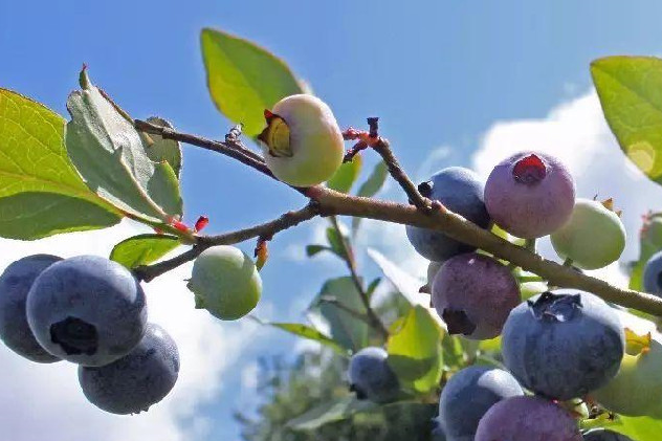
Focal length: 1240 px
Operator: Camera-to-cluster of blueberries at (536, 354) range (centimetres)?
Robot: 15.8 cm.
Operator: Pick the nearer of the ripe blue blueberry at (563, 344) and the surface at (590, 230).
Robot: The ripe blue blueberry at (563, 344).
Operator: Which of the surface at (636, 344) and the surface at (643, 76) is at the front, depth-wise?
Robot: The surface at (636, 344).
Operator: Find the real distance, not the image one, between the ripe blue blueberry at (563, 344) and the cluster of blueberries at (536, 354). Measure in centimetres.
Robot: 0.4 cm.
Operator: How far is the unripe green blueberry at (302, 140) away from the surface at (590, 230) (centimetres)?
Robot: 4.9 cm.
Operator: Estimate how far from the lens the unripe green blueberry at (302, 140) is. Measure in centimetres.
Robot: 15.9 cm.
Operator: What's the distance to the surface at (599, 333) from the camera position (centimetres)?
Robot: 15.8 cm.
